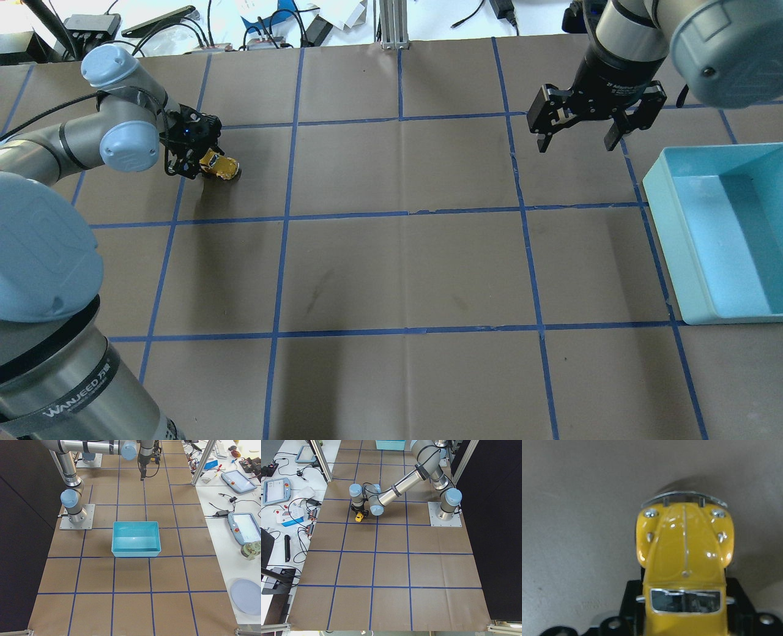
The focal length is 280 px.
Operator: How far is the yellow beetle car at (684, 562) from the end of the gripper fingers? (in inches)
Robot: 1.9 inches
